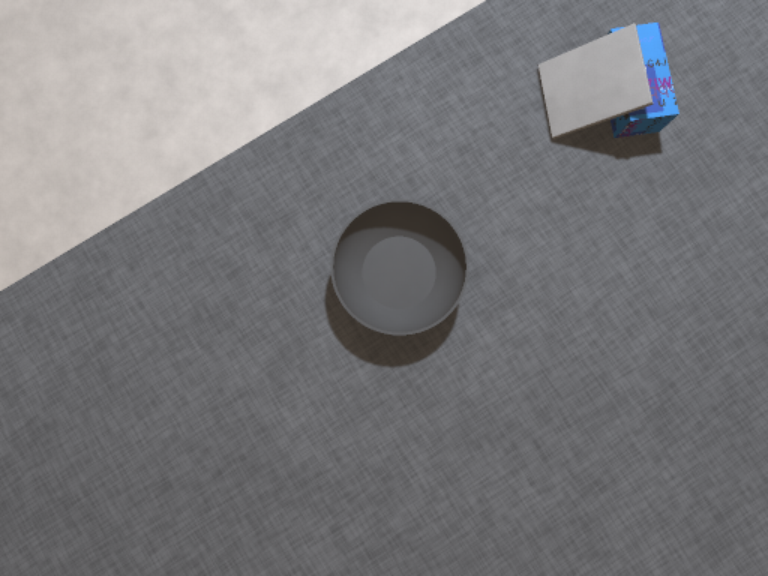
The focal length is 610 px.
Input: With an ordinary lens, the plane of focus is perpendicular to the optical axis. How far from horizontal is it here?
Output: approx. 8 deg
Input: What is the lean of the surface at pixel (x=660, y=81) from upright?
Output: approx. 90 deg
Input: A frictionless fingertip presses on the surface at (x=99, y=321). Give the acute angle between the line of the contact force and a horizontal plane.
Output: approx. 90 deg
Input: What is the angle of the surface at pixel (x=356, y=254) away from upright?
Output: approx. 53 deg
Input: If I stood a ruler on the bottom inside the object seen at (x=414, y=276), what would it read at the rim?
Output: approx. 0.031 metres
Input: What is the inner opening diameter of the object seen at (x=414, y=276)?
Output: approx. 0.108 metres
